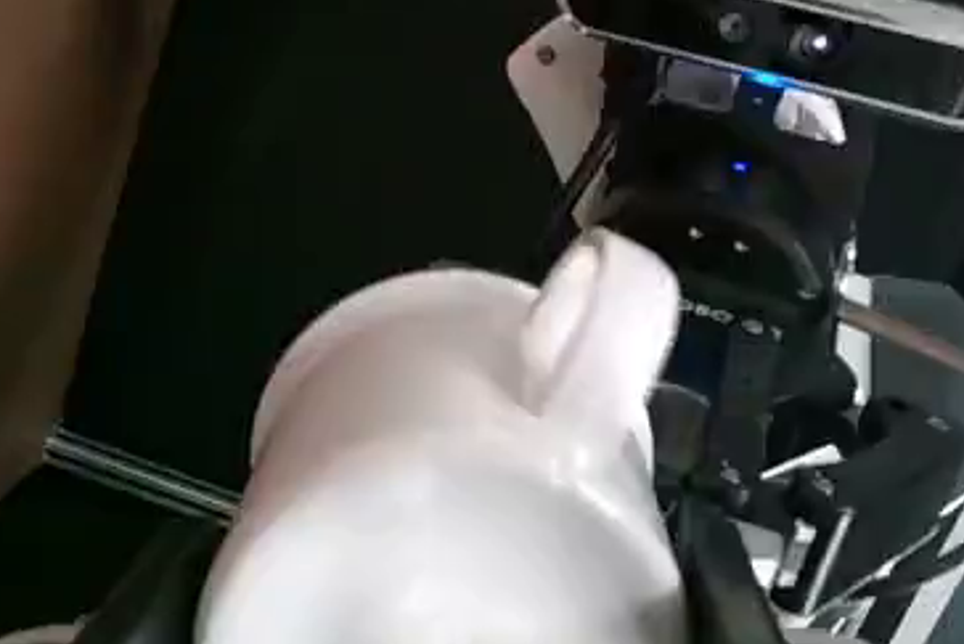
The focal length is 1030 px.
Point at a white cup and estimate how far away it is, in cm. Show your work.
Location: (440, 621)
Edges: (225, 548), (667, 534)
Span in the image = sqrt((667 - 225)**2 + (548 - 534)**2) = 442 px
True span ~ 5.5 cm
Depth = focal length * true span / span in the image = 1030 * 5.5 / 442 = 12.8 cm
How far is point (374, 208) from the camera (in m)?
1.35
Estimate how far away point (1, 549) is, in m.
1.28
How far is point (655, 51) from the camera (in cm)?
26.3
